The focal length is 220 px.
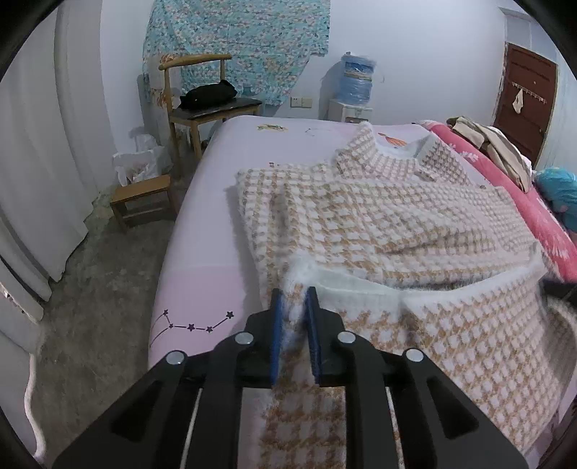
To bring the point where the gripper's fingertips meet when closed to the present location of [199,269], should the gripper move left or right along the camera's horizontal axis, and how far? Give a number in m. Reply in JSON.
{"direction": "left", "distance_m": 0.074}

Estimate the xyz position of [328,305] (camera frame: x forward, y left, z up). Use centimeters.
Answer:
(11.8, -2.2, -3.5)

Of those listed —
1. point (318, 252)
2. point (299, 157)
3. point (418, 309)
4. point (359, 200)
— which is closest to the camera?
point (418, 309)

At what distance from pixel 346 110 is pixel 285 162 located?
4.685ft

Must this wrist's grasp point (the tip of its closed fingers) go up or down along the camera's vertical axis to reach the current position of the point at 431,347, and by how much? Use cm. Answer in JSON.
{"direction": "down", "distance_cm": 2.9}

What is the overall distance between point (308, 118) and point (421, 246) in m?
1.76

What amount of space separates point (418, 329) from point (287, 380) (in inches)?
3.19

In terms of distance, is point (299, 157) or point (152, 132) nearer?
point (299, 157)

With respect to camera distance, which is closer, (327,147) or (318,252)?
(318,252)

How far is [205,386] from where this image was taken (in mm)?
54

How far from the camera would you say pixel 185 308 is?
14.9 centimetres

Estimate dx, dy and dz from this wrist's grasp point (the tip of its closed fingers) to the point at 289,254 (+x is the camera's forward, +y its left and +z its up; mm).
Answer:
(17, -1, 27)

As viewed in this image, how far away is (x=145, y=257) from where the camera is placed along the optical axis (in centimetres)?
76.8

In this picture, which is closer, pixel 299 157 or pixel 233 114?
pixel 299 157

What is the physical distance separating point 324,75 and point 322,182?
170.4cm

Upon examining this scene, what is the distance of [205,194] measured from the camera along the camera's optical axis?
0.25 m

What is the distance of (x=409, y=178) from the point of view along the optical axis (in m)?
0.27

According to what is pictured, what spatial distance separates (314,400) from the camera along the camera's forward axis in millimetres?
95

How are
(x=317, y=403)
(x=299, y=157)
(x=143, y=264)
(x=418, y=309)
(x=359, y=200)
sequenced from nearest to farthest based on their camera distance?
1. (x=317, y=403)
2. (x=418, y=309)
3. (x=359, y=200)
4. (x=299, y=157)
5. (x=143, y=264)

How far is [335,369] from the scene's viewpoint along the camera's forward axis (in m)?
0.07

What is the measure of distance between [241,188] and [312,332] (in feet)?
0.56

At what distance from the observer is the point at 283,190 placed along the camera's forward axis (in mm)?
199

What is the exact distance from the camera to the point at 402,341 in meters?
0.11

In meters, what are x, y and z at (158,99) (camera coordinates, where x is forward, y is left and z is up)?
(1.044, 0.852, 0.940)

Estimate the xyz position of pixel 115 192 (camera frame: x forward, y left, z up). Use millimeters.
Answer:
(782, 803, 233)

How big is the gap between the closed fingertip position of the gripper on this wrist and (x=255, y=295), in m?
0.04

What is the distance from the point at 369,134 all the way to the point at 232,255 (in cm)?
27.4
